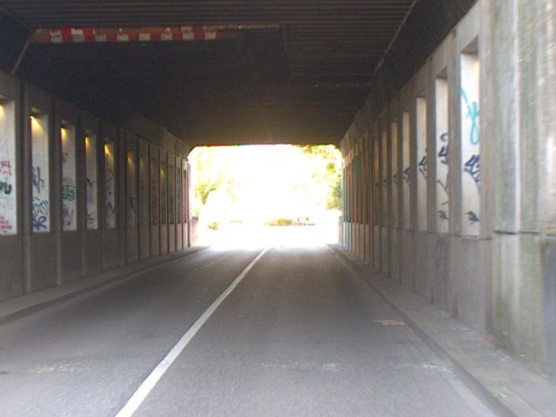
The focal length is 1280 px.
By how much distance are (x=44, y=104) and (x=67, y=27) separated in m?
2.91

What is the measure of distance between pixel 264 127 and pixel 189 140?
23.4 feet

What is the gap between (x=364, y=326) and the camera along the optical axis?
18020mm

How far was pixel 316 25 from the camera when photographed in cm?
2373

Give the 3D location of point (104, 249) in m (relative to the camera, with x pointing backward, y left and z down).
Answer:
(-33.63, 4.53, 1.02)

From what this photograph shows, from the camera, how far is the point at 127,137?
126 feet

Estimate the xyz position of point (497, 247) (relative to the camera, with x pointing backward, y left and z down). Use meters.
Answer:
(-14.05, -2.41, 0.41)

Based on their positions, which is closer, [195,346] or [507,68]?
[507,68]

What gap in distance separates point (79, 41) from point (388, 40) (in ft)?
20.7

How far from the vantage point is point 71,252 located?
28441mm

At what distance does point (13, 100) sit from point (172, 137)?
92.9ft

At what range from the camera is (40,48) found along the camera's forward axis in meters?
23.9

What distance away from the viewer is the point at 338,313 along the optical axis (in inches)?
789

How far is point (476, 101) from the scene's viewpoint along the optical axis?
16912mm

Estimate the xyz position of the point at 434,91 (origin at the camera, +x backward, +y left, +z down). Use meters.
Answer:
(-20.21, -2.47, -1.76)

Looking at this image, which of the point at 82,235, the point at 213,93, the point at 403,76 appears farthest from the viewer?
the point at 213,93

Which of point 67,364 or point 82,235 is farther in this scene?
point 82,235

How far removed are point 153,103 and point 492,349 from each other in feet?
78.8

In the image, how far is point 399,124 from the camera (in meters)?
27.4

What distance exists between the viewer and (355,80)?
1345 inches

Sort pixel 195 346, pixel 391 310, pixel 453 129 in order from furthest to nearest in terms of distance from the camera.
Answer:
pixel 391 310, pixel 453 129, pixel 195 346

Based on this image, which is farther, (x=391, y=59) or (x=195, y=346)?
(x=391, y=59)

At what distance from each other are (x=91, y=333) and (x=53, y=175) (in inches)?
395
